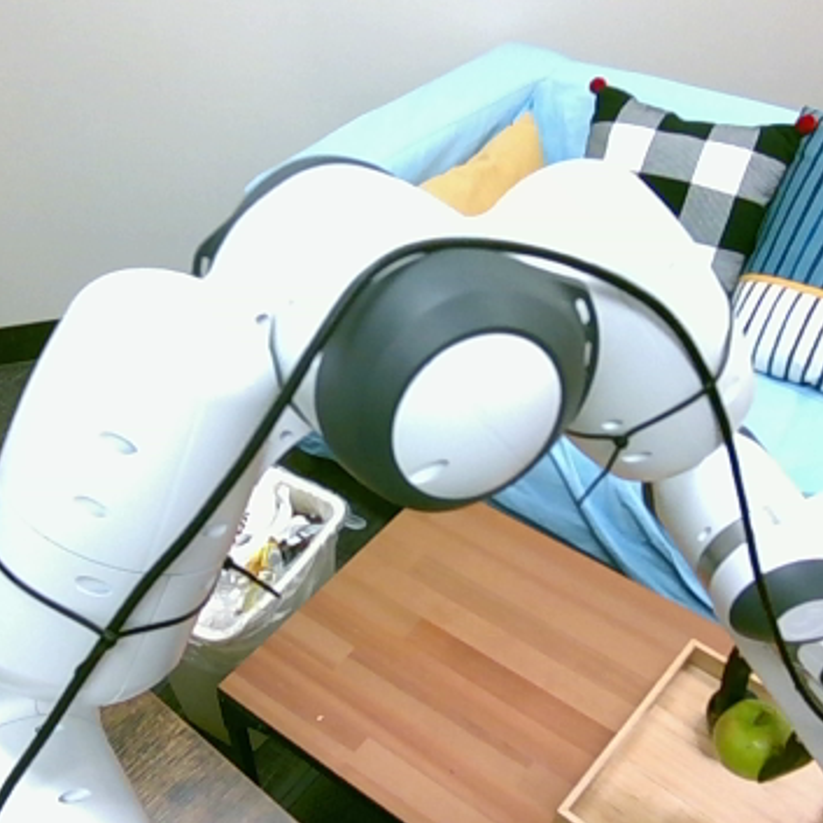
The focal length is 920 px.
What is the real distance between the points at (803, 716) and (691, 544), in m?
0.207
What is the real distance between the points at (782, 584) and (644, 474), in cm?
18.2
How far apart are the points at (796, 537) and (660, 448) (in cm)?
20.5
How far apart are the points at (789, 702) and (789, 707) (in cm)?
0.4
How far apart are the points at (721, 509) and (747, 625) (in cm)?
8.5
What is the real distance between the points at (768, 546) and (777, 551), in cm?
0.7
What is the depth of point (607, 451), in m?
0.496
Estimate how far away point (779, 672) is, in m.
0.791
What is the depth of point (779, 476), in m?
0.679
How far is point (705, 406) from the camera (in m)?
0.468
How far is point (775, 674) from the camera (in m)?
0.797
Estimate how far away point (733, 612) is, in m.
0.648
